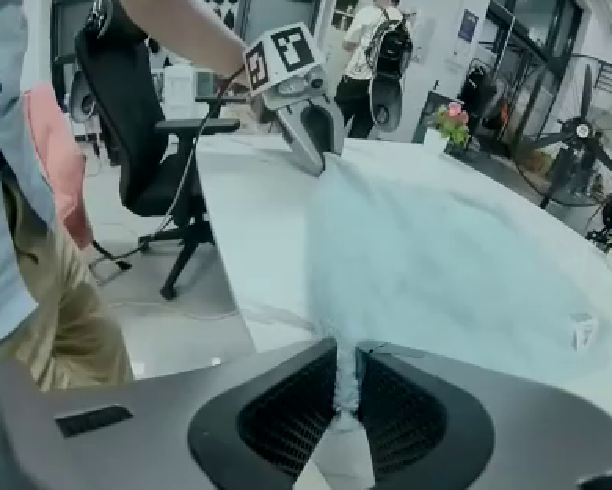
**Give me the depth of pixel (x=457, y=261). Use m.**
about 0.198 metres

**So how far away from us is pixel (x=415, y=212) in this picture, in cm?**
about 26.7 centimetres

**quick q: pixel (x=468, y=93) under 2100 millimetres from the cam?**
no

